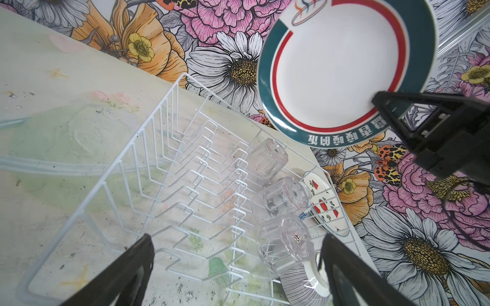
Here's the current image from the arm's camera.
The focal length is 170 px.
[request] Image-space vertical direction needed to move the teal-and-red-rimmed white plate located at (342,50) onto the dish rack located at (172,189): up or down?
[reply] Down.
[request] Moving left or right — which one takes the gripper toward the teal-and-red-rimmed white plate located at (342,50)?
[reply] Right.
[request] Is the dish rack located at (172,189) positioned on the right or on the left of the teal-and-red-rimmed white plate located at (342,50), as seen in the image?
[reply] Left.
